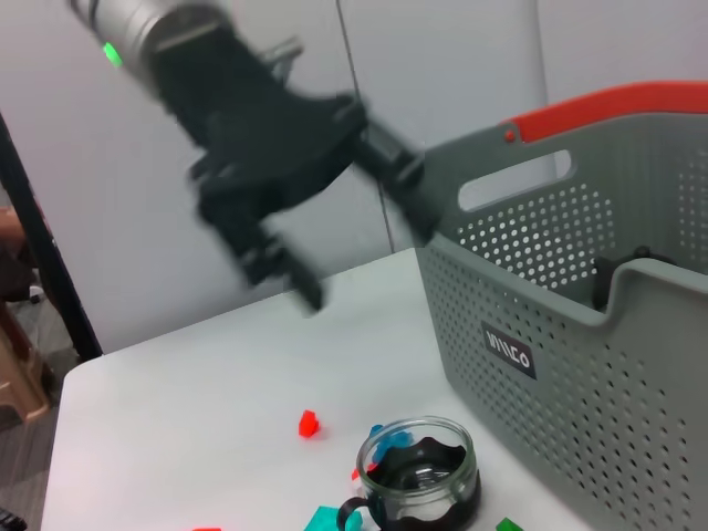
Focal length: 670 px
Need depth of the surface at 665,100 from the camera. Answer in metres.

0.558

Find which of the surface at 573,441 and the surface at 550,250 lies farther from the camera.

surface at 550,250

Which object has the greater depth, the surface at 574,241 or the surface at 427,293?

surface at 574,241

Find the depth of the surface at 241,386. Answer in metres.

0.654

Guess how far the surface at 112,488 is from the lens. Answer in metres.

0.552

